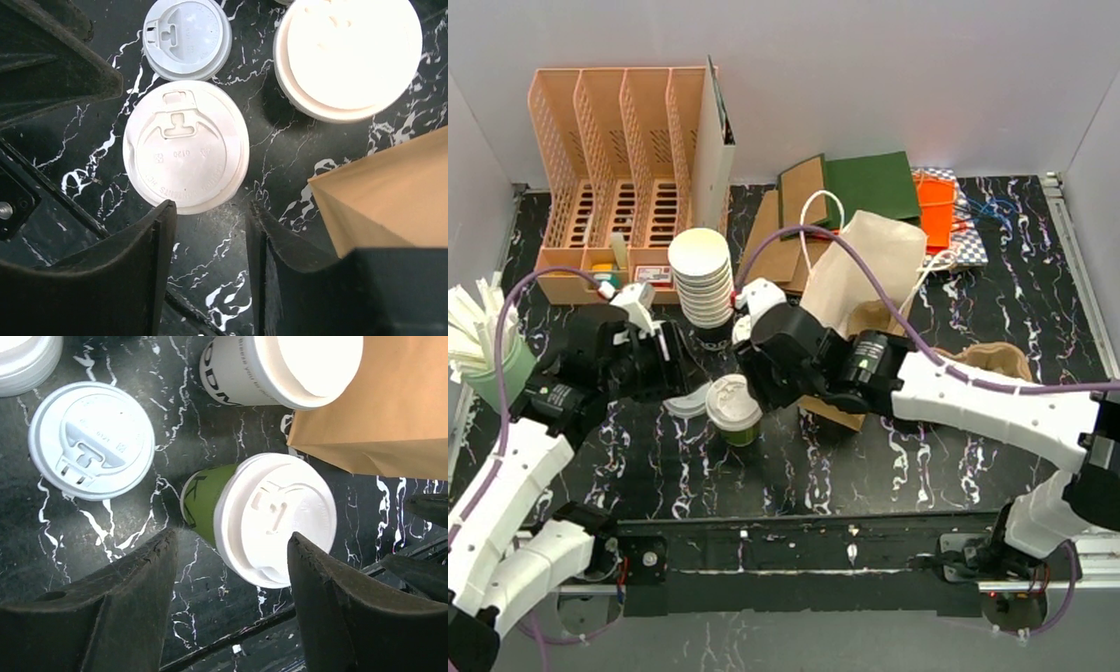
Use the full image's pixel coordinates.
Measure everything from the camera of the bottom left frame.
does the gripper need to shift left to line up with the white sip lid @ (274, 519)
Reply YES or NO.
NO.
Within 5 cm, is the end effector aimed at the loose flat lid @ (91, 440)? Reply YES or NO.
NO.
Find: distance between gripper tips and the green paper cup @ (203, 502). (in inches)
Approx. 4 in.
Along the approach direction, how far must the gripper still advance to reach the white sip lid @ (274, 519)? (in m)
Approx. 0.04 m.
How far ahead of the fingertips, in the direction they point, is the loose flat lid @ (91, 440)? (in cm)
Approx. 10 cm.
